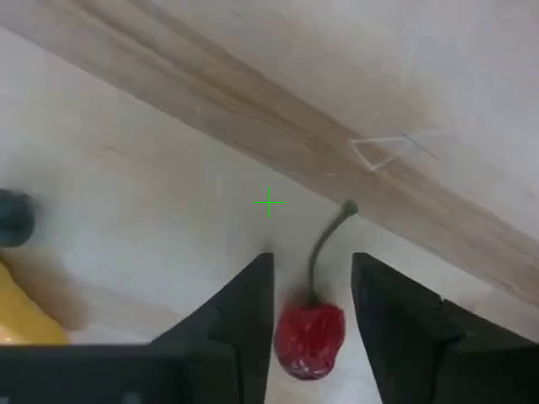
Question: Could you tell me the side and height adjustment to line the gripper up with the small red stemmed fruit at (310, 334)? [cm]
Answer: 0.1 left, 1.8 down

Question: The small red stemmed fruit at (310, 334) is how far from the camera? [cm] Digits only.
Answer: 10.8

